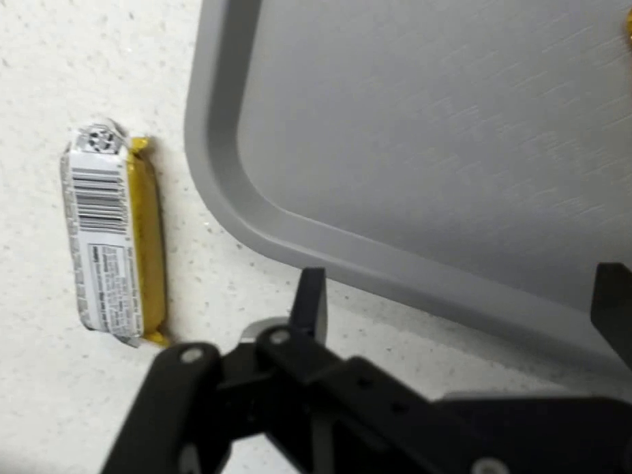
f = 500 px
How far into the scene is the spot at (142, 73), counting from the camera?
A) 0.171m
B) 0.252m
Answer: B
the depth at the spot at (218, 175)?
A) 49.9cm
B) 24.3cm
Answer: B
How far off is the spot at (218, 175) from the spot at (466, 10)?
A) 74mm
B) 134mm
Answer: B
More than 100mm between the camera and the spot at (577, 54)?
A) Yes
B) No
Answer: A
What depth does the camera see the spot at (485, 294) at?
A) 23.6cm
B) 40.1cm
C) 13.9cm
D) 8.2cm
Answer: A
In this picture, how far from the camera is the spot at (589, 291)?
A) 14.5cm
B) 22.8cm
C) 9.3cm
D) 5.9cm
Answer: B
